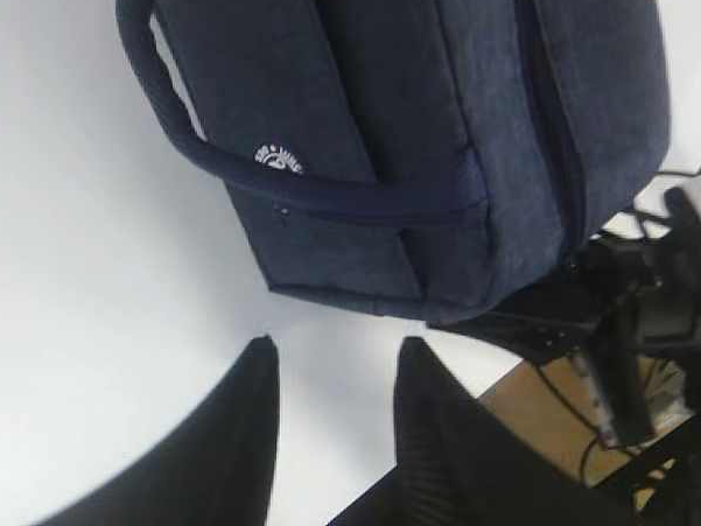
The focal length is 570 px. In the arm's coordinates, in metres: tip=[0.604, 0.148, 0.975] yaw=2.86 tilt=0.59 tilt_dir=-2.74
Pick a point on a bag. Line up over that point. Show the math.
Bag: pixel (421, 140)
Spot straight below the gripper: (154, 282)
Error right in the image ≈ 0.056 m
Error up in the image ≈ 0.060 m
Image right, in the arm's axes = (cos(yaw), sin(yaw)) = (cos(2.86), sin(2.86)) = (-0.961, 0.278)
Image up, in the arm's axes = (-sin(yaw), cos(yaw)) = (-0.278, -0.961)
Move = error right · image right + error up · image up = 0.056 · (-0.961, 0.278) + 0.060 · (-0.278, -0.961) = (-0.070, -0.042) m
Goal = tip + move = (0.604, 0.148) + (-0.070, -0.042) = (0.534, 0.106) m
Distance to move = √((-0.070)² + (-0.042)²) = 0.082 m
Already lined up (within 0.02 m)? 0.082 ≥ 0.02, so no
